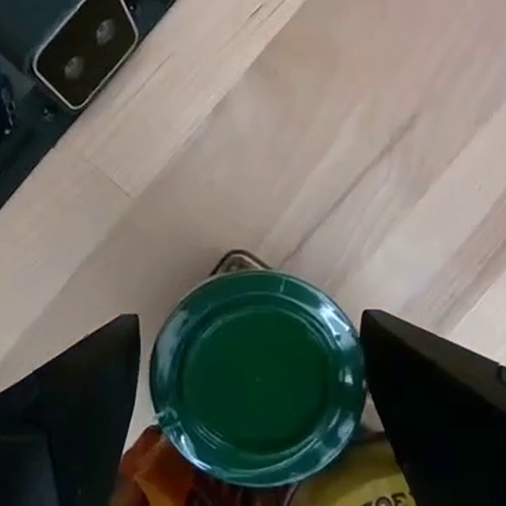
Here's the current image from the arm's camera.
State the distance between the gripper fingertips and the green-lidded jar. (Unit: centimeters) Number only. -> 2.0
